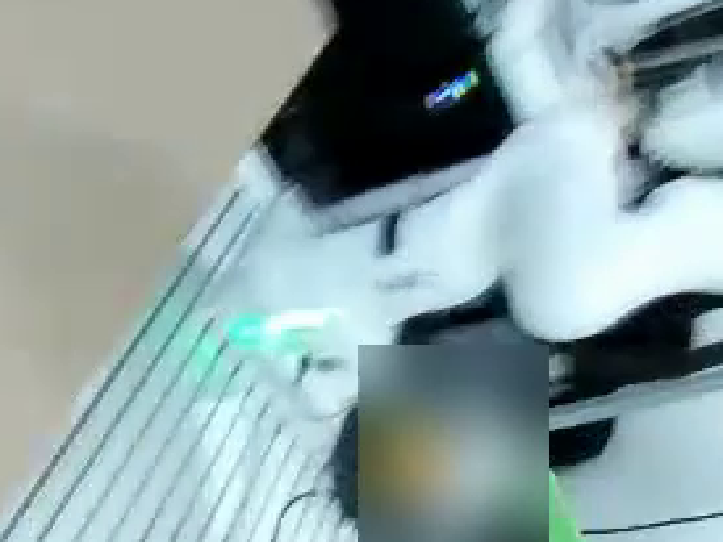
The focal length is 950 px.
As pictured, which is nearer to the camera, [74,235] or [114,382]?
[74,235]

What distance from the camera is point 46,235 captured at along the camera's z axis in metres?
0.62

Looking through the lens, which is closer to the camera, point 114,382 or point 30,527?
point 30,527

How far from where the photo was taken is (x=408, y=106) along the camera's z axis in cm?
223.7

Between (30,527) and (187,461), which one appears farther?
(187,461)

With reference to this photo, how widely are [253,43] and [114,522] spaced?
47.3 centimetres

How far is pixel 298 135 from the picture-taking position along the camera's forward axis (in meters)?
2.38

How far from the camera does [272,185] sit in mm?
1146

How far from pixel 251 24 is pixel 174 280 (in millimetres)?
267

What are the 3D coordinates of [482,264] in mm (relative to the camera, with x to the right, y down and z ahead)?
(122, -6, 951)

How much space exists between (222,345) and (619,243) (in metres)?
0.42

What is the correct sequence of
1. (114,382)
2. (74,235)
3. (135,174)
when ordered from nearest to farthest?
(74,235), (135,174), (114,382)

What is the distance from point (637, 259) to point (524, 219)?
121 millimetres

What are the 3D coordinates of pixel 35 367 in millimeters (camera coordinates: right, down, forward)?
(-207, 63, 584)

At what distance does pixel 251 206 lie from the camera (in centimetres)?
109.4

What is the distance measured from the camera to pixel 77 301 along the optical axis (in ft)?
2.07

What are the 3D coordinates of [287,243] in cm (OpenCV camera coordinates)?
(-8.3, -3.1, 108.1)

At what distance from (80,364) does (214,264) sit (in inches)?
15.74

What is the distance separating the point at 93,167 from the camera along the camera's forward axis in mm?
675

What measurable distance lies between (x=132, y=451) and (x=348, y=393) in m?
0.30

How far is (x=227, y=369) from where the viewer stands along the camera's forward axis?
98.5 centimetres

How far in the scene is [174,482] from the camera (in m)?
0.88

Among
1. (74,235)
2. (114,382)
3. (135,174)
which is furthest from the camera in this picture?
(114,382)
